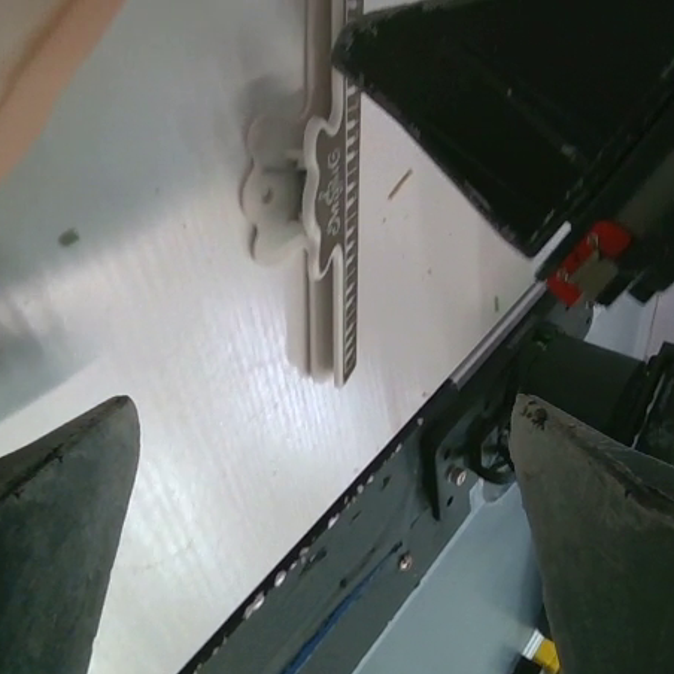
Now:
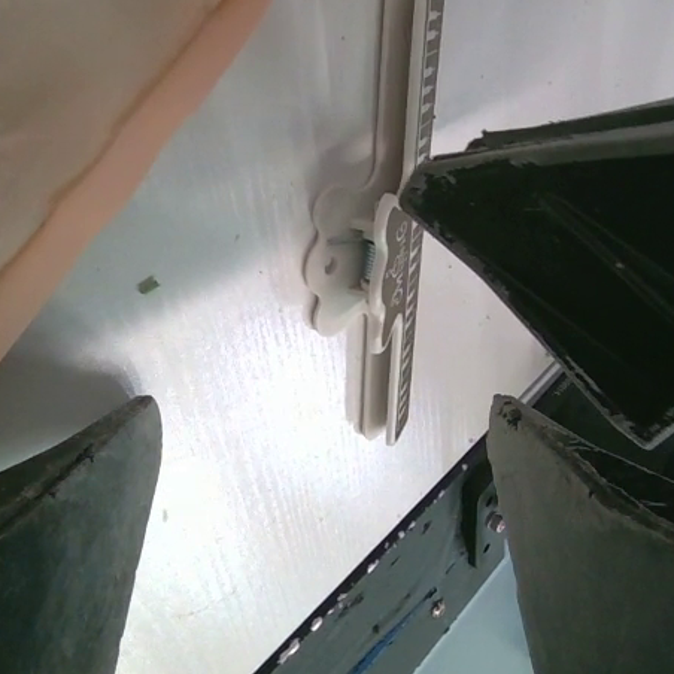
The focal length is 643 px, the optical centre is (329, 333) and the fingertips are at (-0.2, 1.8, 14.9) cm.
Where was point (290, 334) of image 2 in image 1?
[227, 275]
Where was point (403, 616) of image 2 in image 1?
[370, 570]
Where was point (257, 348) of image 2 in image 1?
[192, 292]
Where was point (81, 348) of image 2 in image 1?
[5, 303]
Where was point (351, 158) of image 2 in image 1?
[281, 88]
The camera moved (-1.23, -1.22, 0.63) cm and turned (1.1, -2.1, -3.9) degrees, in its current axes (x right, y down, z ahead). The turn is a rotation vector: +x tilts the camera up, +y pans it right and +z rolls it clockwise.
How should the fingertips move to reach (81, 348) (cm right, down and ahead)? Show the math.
Same point in image 1: (5, 303)
Lens distortion: small
Corrected for the turn = (5, 303) rotated by (-1.1, 2.1, 3.9) degrees = (37, 295)
Disparity in y = 295 − 348 = -53 px
Pixels from centre = 295 − 333 = -38 px
Depth = (focal length × move down − pixels from centre × move ahead) / disparity = (643 × (-1.22) − (-38) × 0.63) / (-53) = (-784.46 − (-23.94)) / (-53) = -760.52 / (-53) = 14.3 cm
Right of the camera = (x − centre x) × depth / focal length = (81 − 329) × 14.3 / 643 = -5.5 cm
Down from the camera = (y − centre y) × depth / focal length = (348 − 333) × 14.3 / 643 = 0.3 cm
Offset = (right, down, depth) − fingertips = (-5.5, 0.3, 14.3) − (-0.2, 1.8, 14.9) = (-5.3, -1.5, -0.6) cm
If I closed now, would that point be between the fingertips? no
